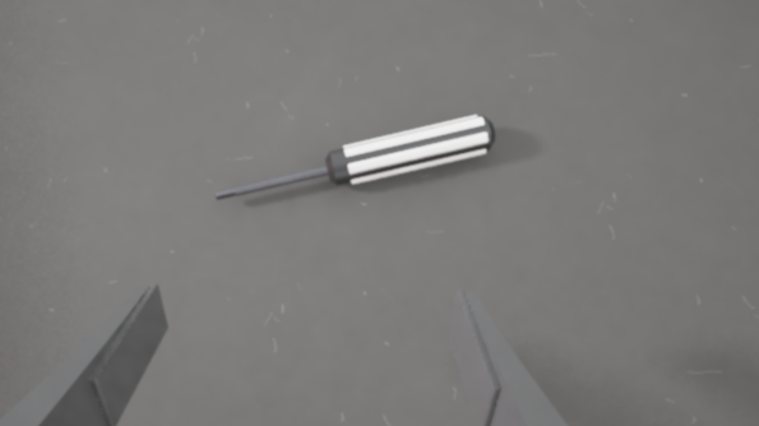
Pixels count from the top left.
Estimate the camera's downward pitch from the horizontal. 73°
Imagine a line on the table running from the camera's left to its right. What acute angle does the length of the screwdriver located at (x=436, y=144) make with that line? 13°
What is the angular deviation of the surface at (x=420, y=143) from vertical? 83°
